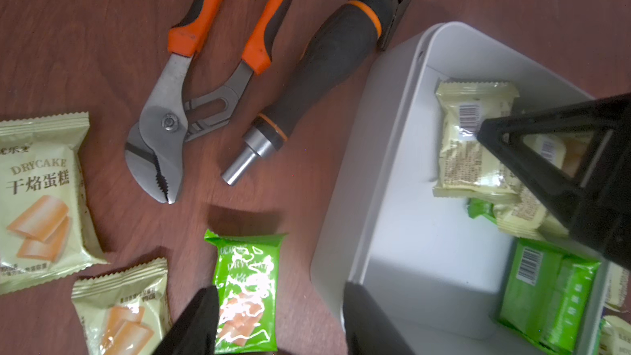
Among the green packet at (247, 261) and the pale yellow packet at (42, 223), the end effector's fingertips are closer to the green packet.
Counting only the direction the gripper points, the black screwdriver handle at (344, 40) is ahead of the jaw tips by 114 mm.
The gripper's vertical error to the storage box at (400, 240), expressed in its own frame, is 74 mm down.
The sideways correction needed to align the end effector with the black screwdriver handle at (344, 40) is 37 mm right.
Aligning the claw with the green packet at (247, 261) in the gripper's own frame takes 23 mm left and 52 mm down.
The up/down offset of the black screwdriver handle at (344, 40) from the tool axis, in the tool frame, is 63 mm up.
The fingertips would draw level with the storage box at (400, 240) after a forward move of 93 mm.
